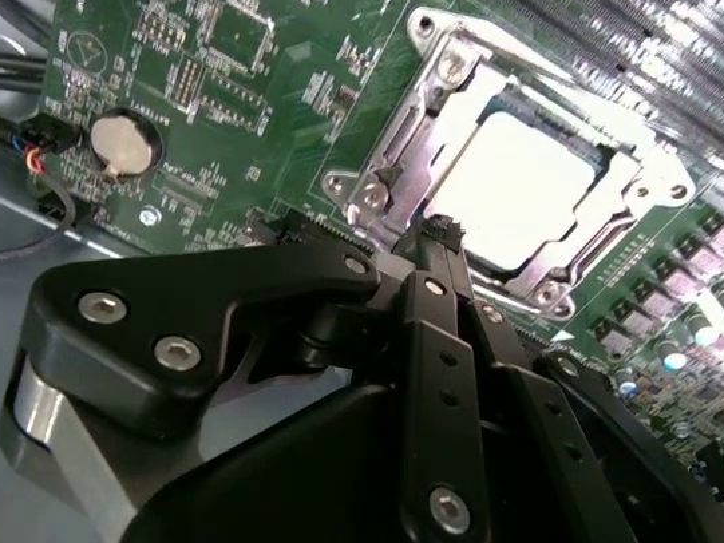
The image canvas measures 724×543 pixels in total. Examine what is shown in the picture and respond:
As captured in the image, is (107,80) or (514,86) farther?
(107,80)

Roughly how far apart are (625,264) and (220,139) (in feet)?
0.47

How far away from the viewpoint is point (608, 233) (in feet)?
0.55

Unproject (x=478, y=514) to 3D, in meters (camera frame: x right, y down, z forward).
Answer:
(0.014, 0.030, 0.063)

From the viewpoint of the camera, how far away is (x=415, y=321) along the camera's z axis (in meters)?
0.10

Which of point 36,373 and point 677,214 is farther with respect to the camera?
point 677,214

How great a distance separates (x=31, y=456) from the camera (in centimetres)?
7.9

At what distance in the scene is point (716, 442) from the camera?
0.22 metres

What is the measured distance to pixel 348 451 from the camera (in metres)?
0.07

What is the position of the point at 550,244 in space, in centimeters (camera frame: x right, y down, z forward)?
(6.2, -0.9, 17.1)

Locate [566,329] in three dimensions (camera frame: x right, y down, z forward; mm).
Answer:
(78, 22, 197)

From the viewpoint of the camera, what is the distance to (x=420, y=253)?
0.461 feet

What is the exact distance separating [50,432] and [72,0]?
13.8 centimetres

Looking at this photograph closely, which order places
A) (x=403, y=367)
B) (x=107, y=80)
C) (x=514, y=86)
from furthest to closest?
(x=107, y=80) > (x=514, y=86) > (x=403, y=367)

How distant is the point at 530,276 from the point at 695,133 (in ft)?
0.21

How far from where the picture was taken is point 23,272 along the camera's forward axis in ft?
0.57

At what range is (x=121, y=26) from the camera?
0.16 m

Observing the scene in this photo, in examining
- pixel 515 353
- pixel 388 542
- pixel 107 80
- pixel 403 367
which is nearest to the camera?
pixel 388 542

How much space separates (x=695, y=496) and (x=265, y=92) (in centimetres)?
15.0

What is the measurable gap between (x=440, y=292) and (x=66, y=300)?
2.98 inches

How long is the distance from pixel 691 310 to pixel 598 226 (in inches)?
2.16

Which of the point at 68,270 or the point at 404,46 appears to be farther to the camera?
the point at 404,46

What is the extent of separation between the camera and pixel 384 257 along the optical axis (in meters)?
0.13
